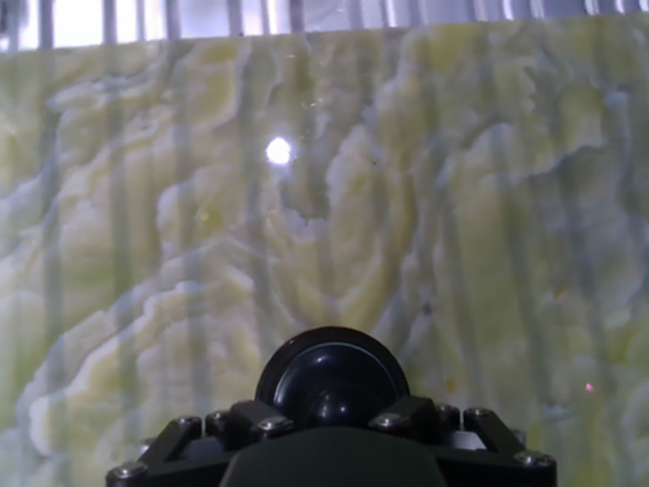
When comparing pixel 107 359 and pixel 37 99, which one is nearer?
pixel 107 359

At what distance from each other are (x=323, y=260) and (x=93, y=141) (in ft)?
0.53

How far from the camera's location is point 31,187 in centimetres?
37.6

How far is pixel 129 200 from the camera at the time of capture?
377 mm

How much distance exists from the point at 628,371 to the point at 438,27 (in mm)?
251

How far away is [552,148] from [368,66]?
0.13 meters

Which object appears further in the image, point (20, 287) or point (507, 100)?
point (507, 100)

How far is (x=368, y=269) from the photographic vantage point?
37.6 centimetres

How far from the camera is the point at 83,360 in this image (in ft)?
1.18

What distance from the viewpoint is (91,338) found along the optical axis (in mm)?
361

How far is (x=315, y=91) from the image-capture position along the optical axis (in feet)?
1.30

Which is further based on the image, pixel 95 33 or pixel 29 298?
pixel 95 33

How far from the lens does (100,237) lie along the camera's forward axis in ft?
1.22

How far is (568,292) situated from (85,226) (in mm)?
298

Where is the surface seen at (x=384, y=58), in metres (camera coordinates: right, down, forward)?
(0.040, -0.122, 0.403)

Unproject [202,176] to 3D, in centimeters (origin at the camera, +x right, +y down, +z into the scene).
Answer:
(-7.6, -4.2, 38.2)

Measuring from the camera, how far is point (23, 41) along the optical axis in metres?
0.39

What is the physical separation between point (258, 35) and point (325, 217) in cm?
12.9

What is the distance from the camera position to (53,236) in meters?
0.37

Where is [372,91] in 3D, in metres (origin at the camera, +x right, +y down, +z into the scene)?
(0.031, -0.100, 0.398)

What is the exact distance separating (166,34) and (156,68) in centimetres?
2.5
